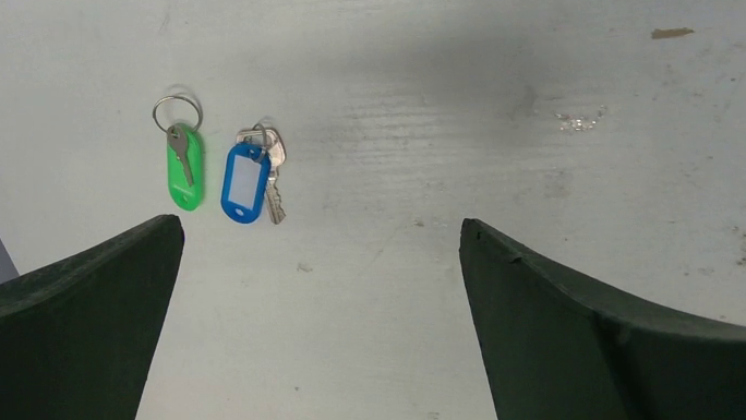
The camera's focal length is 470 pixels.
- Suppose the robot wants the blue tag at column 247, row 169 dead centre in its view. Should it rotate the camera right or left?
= left
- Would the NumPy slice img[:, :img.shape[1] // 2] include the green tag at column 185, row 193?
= yes
